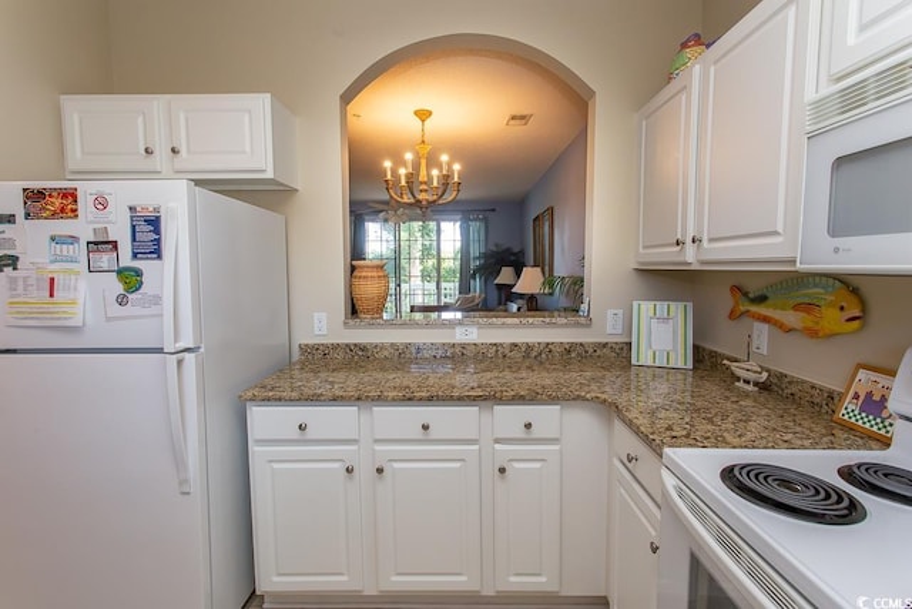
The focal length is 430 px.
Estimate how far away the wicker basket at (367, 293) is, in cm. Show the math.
Edges: (370, 260), (370, 319)
Real size: about 29.8 cm
Size in the image = 319 - 260 = 59 px
Distance = focal length * real size / size in the image = 430 * 29.8 / 59 = 217.2 cm
